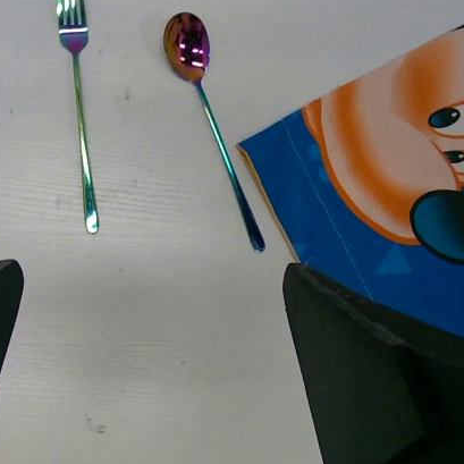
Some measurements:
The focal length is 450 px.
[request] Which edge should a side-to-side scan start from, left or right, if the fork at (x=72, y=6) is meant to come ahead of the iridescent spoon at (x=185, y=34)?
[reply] left
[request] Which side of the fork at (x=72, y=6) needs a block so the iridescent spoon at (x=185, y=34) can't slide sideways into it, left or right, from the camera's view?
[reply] right
